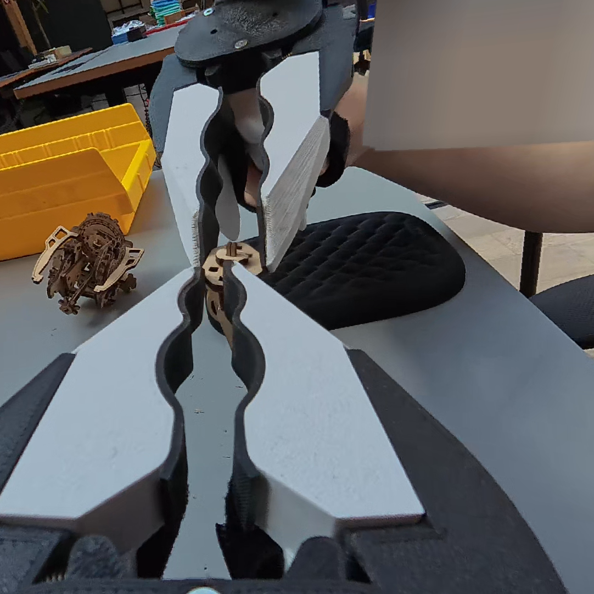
Prompt: Guess how far the surface at 588,323 is from the lens. In centimetres, please. Just the number.
Response: 46.1

Prompt: the depth at the surface at 257,504? In centimetres, please. Just the number.
Response: 7.1

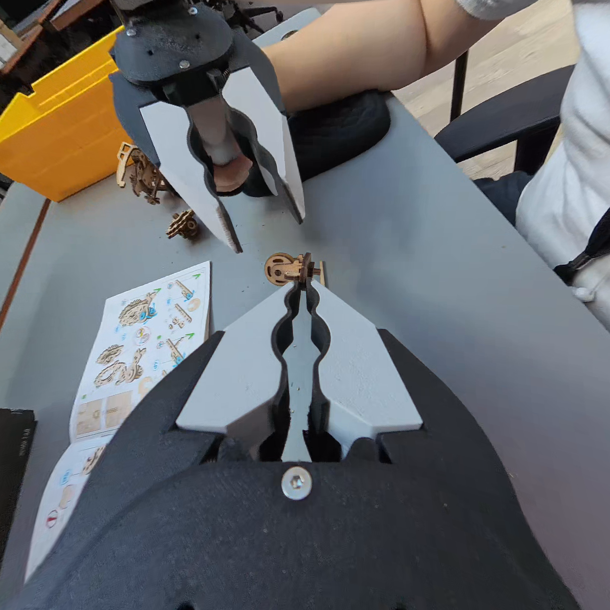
Prompt: Guess how far the surface at 263,376 is from the lens. In centimetres, please. Just the number.
Response: 7.8

Prompt: the depth at the surface at 270,217? In centimetres, please. Just the number.
Response: 27.7

